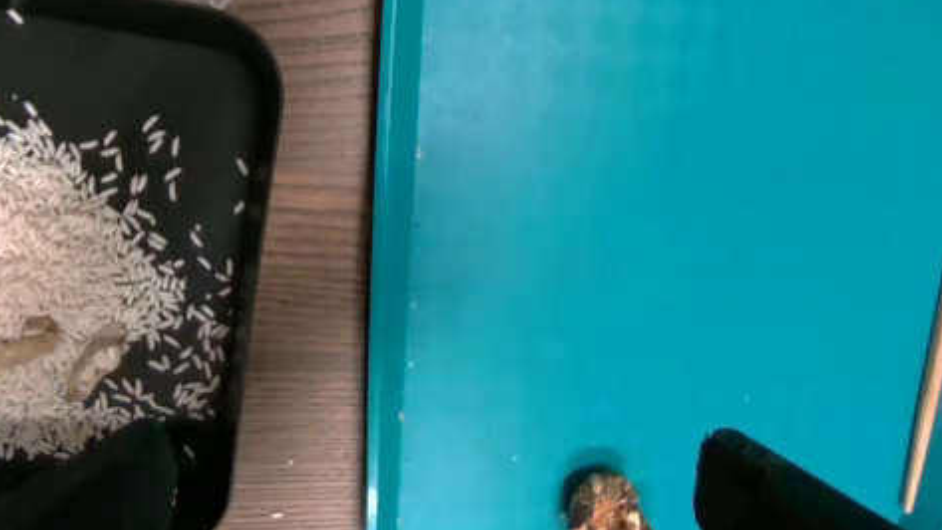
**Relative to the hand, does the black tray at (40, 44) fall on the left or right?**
Left

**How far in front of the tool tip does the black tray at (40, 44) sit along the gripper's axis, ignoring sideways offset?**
15.4 cm

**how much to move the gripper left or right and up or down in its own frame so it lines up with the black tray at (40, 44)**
13.6 cm left, 3.1 cm up

